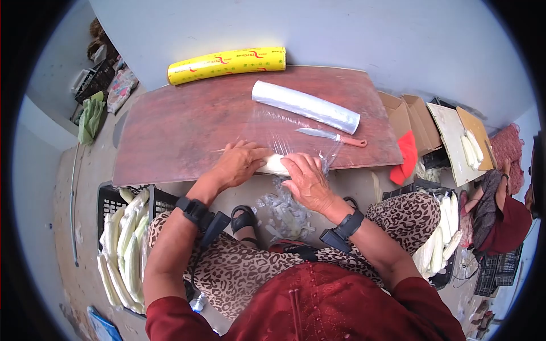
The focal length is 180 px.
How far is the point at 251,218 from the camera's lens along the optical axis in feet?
2.136

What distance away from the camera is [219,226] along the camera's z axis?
0.300 meters

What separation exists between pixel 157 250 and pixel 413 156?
733 mm

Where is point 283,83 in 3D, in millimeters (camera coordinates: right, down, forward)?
(12, -294, 500)

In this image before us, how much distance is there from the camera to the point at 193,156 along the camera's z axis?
0.432 m

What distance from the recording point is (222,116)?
470mm

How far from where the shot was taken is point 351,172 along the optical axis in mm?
730

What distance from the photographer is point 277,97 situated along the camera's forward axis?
0.427 meters

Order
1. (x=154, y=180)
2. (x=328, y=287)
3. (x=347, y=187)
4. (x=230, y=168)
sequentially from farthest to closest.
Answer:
(x=347, y=187) → (x=154, y=180) → (x=230, y=168) → (x=328, y=287)

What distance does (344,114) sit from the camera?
41.1cm

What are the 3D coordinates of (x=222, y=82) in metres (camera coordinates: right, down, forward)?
(-0.191, -0.311, 0.502)

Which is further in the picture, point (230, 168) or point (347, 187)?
point (347, 187)

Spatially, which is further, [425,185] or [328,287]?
[425,185]

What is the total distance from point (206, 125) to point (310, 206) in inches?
14.30

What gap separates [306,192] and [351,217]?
10.5 cm

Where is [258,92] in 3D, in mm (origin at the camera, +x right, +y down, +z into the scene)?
(-57, -225, 435)

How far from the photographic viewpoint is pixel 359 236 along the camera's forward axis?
12.06 inches

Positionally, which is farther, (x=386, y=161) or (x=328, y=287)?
(x=386, y=161)

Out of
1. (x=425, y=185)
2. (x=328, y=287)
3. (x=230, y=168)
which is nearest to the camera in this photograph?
(x=328, y=287)

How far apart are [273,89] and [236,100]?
5.05 inches

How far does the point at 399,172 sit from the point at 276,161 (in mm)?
491

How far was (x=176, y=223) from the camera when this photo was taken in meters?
0.235

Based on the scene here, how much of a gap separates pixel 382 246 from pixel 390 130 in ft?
1.271
